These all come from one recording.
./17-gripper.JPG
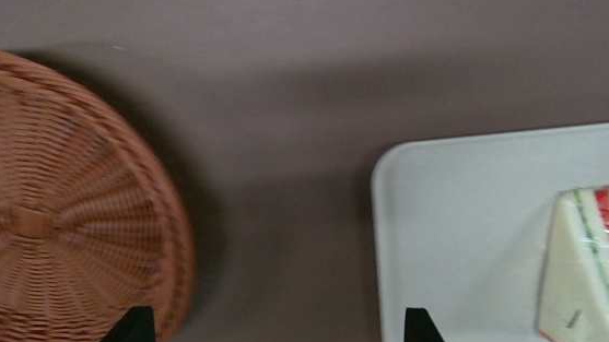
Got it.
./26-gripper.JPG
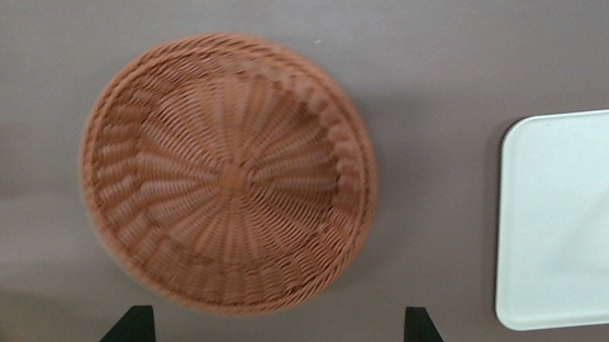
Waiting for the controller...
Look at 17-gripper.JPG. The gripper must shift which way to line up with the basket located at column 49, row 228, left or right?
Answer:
Left
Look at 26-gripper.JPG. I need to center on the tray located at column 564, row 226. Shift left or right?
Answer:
Right
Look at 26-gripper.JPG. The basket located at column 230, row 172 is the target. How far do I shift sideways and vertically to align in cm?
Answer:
7.7 centimeters to the left / 0.9 centimeters up
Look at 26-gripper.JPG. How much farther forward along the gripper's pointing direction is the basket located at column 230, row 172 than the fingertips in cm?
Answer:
29.7 centimeters
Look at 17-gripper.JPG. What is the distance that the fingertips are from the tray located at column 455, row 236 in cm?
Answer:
24.4 centimeters
